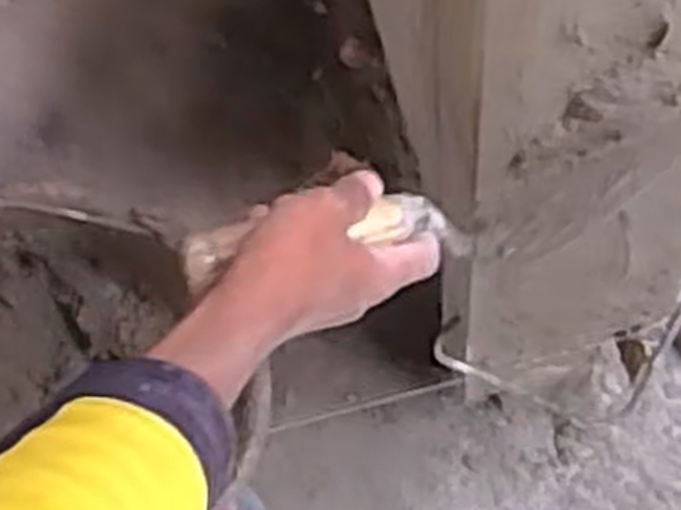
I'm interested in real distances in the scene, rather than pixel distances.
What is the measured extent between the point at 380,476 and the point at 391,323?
0.18 metres

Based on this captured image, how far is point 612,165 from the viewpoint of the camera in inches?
25.85

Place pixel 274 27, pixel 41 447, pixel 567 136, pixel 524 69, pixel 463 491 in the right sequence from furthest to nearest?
1. pixel 274 27
2. pixel 463 491
3. pixel 567 136
4. pixel 524 69
5. pixel 41 447

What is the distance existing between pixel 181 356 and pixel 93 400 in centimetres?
4.5

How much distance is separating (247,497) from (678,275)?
53.5 cm

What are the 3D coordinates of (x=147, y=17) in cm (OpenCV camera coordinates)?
(-25.0, -30.8, 149.3)

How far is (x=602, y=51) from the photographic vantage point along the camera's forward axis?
56.0 centimetres

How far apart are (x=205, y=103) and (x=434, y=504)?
567mm

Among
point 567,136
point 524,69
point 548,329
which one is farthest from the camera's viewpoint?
point 548,329

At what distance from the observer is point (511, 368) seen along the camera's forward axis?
1072mm

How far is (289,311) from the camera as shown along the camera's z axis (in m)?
0.53

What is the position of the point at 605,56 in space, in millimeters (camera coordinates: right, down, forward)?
(130, -98, 566)

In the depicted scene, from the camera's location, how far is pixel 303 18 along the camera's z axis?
1.44 meters

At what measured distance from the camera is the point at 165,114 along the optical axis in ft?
4.75

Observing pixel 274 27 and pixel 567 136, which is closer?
pixel 567 136

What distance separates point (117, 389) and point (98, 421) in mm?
19

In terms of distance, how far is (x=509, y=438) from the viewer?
4.140 ft

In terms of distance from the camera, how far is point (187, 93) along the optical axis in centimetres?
145.2

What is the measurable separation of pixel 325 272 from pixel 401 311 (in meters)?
0.68

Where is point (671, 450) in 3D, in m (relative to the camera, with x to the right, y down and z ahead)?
(0.354, 0.210, 1.239)

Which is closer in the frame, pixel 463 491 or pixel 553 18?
pixel 553 18

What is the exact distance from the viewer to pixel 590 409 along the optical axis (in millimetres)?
1259

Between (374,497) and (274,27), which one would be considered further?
(274,27)
